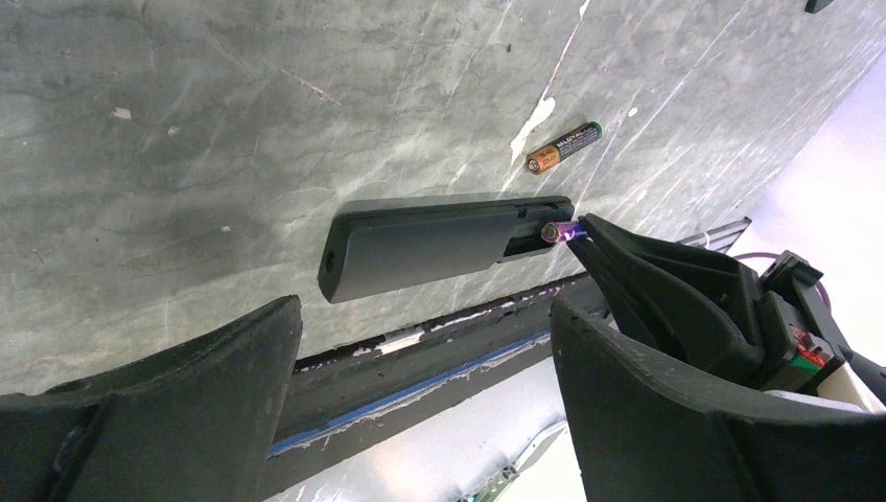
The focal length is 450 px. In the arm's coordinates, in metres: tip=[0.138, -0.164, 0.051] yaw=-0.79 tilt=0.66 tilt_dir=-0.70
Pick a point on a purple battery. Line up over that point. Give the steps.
Purple battery: at (561, 230)
Spot straight below the gripper: (369, 246)
Error right in the image ≈ 0.106 m
Error up in the image ≈ -0.047 m, ignoring height (the point only appears above the landing spot because of the viewpoint)
Image right, in the arm's axes = (cos(yaw), sin(yaw)) = (cos(-0.79), sin(-0.79)) = (0.704, -0.710)
Image up, in the arm's axes = (-sin(yaw), cos(yaw)) = (0.710, 0.704)
Move = error right × image right + error up × image up = 0.106 × (0.704, -0.710) + (-0.047) × (0.710, 0.704) = (0.041, -0.108) m
New position = tip + move = (0.138, -0.164) + (0.041, -0.108) = (0.179, -0.272) m
Distance to move = √(0.041² + (-0.108)²) = 0.116 m
Lined up before the move (within 0.02 m)? 0.116 ≥ 0.02, so no
